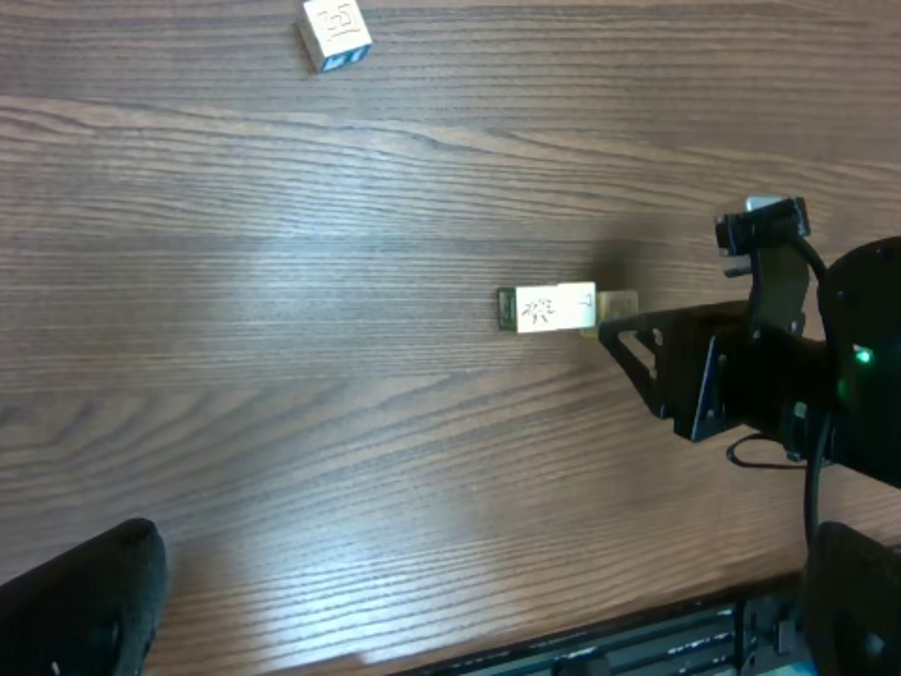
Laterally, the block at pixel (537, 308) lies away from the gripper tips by 4 cm right.
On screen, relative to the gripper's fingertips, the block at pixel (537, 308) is higher.
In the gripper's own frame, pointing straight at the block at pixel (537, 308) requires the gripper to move down.
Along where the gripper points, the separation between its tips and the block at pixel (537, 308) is 30 cm.
